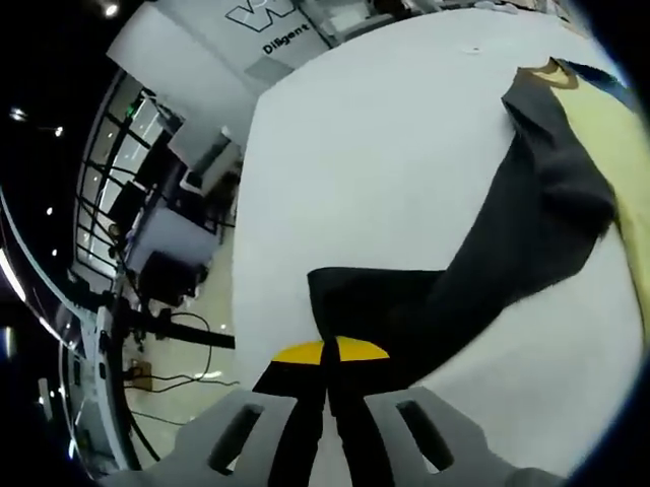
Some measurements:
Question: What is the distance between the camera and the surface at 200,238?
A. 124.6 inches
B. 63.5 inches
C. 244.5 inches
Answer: B

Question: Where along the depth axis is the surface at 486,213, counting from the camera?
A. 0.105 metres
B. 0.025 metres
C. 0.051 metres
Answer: A

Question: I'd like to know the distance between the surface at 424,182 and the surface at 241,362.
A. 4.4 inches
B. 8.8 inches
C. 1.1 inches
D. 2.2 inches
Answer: B

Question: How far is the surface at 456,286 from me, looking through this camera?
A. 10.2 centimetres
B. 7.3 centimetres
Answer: A

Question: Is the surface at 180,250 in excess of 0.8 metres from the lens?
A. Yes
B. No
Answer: A

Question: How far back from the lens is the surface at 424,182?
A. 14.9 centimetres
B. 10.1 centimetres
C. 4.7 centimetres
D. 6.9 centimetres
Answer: A

